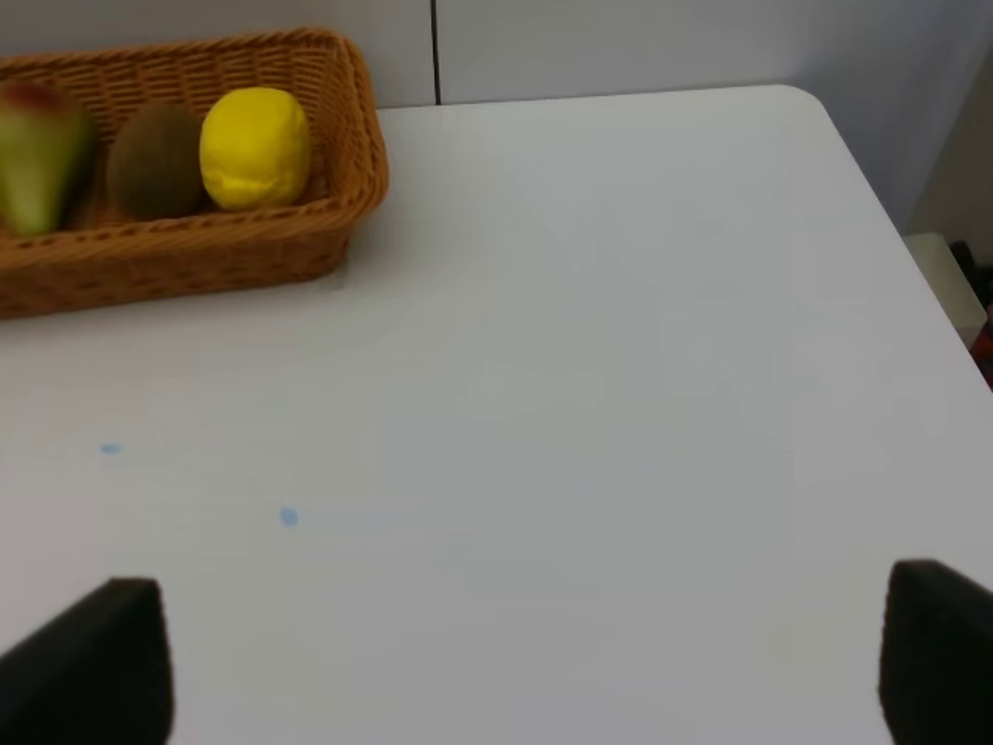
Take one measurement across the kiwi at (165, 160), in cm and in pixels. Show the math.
Physical span ~ 4.9 cm
Opposite edges: (108, 163), (197, 159)
Span in the image = sqrt((197 - 108)**2 + (163 - 159)**2) = 89 px
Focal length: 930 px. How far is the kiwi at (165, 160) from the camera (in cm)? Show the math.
Depth = focal length * physical span / span in the image = 930 * 4.9 / 89 = 51.2 cm
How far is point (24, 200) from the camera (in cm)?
51.8
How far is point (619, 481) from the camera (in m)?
0.457
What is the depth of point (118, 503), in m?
0.448
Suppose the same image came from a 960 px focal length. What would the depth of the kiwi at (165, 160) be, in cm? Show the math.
Depth = focal length * physical span / span in the image = 960 * 4.9 / 89 = 52.9 cm
